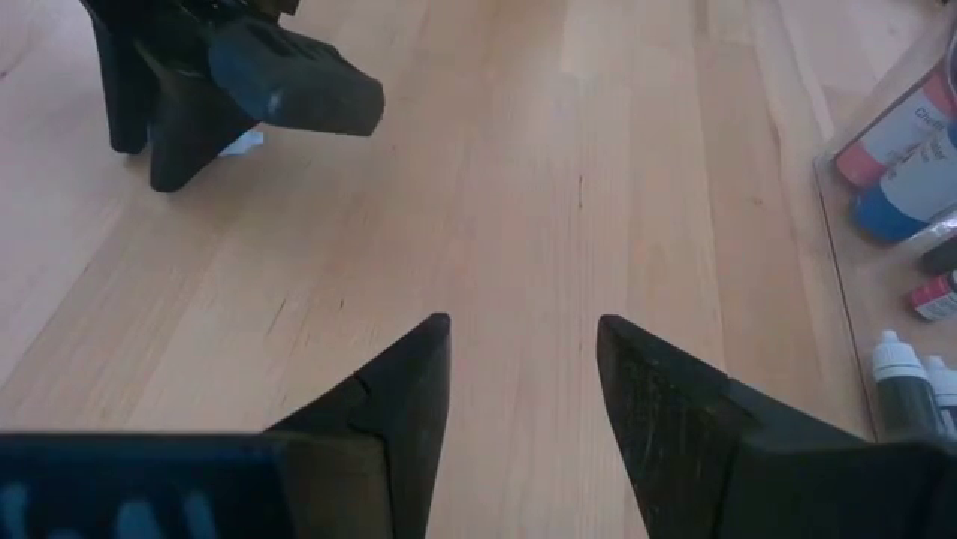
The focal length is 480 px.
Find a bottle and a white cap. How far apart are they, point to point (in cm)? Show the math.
Bottle: pixel (905, 391), depth ≈ 20.2 cm
White cap: pixel (894, 358), depth ≈ 20.7 cm
Offset in the image plane ≈ 1.3 cm
Depth offset = 20.7 - 20.2 = 0.5 cm
Total distance = √(offset in the image plane² + depth offset²) = √(1.3² + 0.5²) = 1.4 cm
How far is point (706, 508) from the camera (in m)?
0.068
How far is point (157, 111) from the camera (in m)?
0.206
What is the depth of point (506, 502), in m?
0.177
